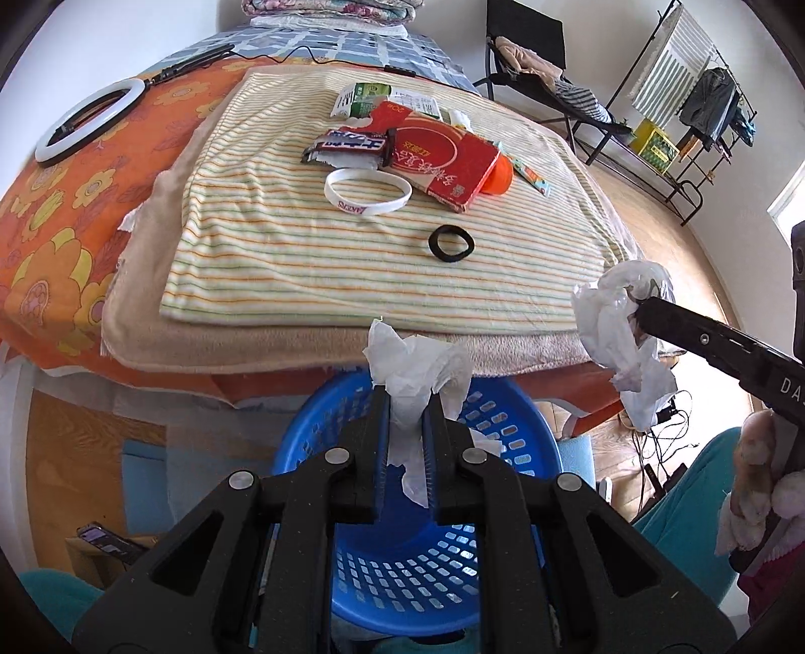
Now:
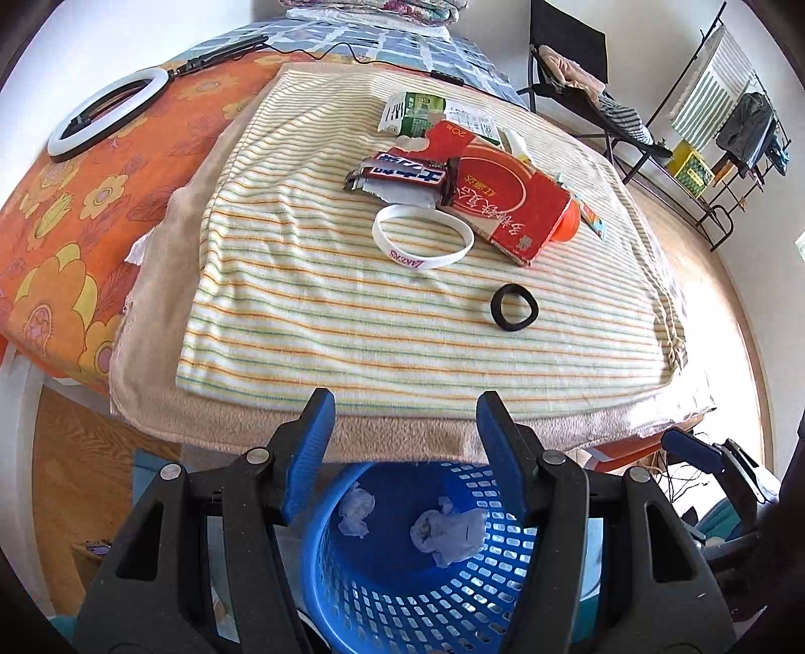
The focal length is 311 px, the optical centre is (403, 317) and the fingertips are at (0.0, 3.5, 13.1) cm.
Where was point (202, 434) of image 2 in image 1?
[181, 359]
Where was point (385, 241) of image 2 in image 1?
[334, 196]
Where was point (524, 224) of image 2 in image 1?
[456, 176]
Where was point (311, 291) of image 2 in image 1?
[273, 236]
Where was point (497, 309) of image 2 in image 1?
[435, 245]
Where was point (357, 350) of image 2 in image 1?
[311, 277]
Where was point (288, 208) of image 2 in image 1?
[254, 177]
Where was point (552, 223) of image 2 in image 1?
[481, 173]
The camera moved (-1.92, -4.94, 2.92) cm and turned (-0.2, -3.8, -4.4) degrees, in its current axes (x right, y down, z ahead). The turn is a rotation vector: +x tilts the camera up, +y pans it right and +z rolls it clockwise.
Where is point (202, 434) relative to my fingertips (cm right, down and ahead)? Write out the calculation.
In image 1: (181, 359)
Lens distortion: too large to triangulate
Depth by eye ≈ 13.7 cm
Right of the camera ≈ -11.1 cm
Down from the camera ≈ 6.5 cm
From the fingertips = (right, down, depth) - fingertips = (-11.1, 6.5, 13.7) - (0.0, 3.5, 13.1) = (-11.1, 3.0, 0.6) cm
Would closing now pinch that exact spot? no
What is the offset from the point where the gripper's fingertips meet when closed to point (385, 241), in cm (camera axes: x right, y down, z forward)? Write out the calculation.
In image 1: (334, 196)
Lens distortion: too large to triangulate
Depth by eye ≈ 19.7 cm
Right of the camera = (x - centre x) · depth / focal length = (385 - 403) · 19.7 / 311 = -1.1 cm
Down from the camera = (y - centre y) · depth / focal length = (241 - 317) · 19.7 / 311 = -4.8 cm
From the fingertips = (right, down, depth) - fingertips = (-1.1, -4.8, 19.7) - (0.0, 3.5, 13.1) = (-1.1, -8.3, 6.6) cm
Would closing now pinch that exact spot? no
